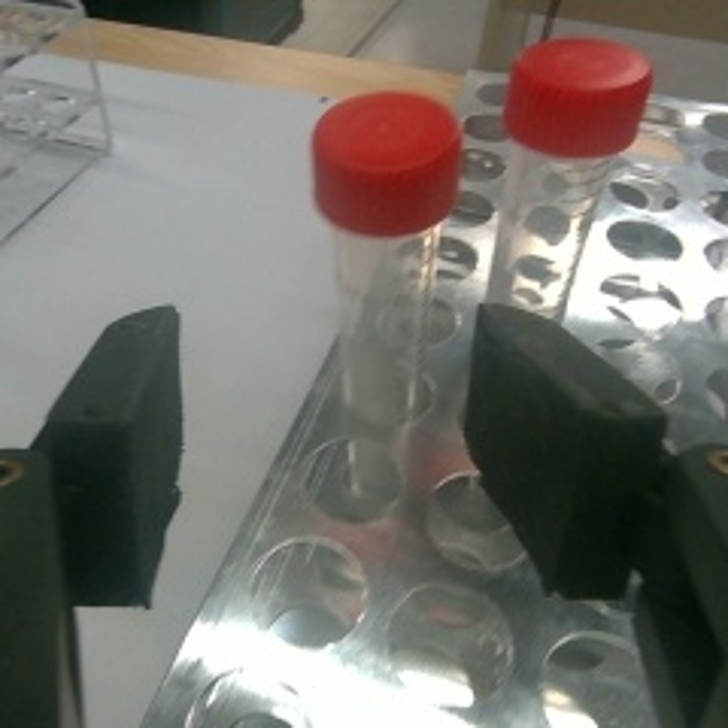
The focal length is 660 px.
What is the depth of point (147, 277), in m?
0.28
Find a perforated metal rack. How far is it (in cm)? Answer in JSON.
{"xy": [380, 623], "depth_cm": 10.6}
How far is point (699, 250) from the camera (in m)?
0.17
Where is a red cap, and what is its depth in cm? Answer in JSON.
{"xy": [389, 134], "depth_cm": 9.0}
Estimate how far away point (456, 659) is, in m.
0.10
